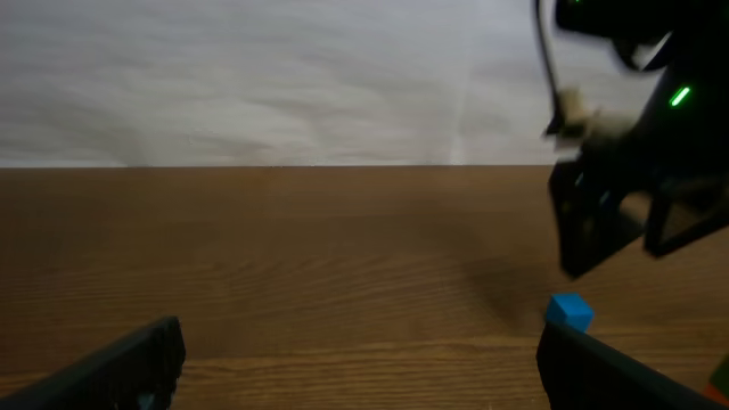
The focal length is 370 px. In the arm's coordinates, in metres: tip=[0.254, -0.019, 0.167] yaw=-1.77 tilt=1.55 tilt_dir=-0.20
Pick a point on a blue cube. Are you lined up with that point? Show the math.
Blue cube: pixel (571, 312)
Spot straight below the gripper: below the image
Offset right in the image ≈ 0.186 m
Offset up in the image ≈ 0.184 m
Image right, in the arm's axes = (cos(yaw), sin(yaw)) = (cos(-1.77), sin(-1.77)) = (-0.198, -0.980)
Image up, in the arm's axes = (-sin(yaw), cos(yaw)) = (0.980, -0.198)
Move = offset right × image right + offset up × image up = 0.186 × (-0.198, -0.980) + 0.184 × (0.980, -0.198) = (0.143, -0.219) m
Goal = tip + move = (0.254, -0.019) + (0.143, -0.219) = (0.397, -0.238) m
Distance to move = √(0.143² + (-0.219)²) = 0.262 m
Lined up (within 0.02 m)? 0.262 ≥ 0.02, so no
